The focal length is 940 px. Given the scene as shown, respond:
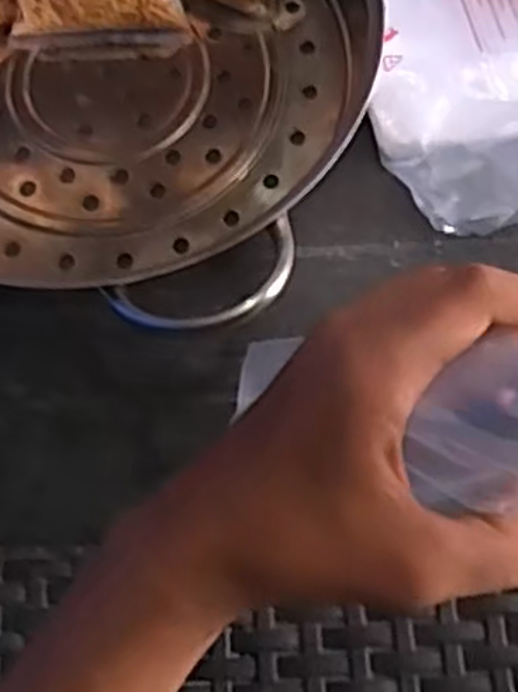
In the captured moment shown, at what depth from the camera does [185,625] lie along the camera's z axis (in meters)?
0.294

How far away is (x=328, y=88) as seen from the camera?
0.455 meters

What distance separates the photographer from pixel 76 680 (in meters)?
0.289

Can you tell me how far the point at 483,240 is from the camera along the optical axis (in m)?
0.438

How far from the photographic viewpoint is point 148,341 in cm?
41.7

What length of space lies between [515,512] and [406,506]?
0.120 feet

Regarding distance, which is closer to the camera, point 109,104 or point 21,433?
point 21,433

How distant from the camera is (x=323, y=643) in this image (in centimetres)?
38.9

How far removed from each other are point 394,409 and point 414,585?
0.051m

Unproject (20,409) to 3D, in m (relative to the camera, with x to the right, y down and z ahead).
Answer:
(-0.104, 0.026, 0.416)

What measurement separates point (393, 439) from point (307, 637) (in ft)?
0.461

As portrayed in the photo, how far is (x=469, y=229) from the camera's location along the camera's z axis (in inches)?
16.92

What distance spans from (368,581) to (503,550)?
0.042 meters

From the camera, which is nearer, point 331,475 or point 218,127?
point 331,475

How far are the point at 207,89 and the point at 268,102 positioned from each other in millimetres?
32

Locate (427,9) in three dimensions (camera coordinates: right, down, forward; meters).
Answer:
(0.083, -0.166, 0.443)

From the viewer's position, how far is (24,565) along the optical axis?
39.8 centimetres

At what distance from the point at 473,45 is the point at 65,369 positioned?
0.810ft

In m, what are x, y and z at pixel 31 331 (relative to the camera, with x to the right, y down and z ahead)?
(-0.103, -0.007, 0.425)

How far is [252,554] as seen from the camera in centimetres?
28.8

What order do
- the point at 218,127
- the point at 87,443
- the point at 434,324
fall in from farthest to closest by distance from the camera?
the point at 218,127 > the point at 87,443 > the point at 434,324

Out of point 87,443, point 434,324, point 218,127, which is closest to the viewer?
point 434,324

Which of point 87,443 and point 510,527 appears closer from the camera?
point 510,527
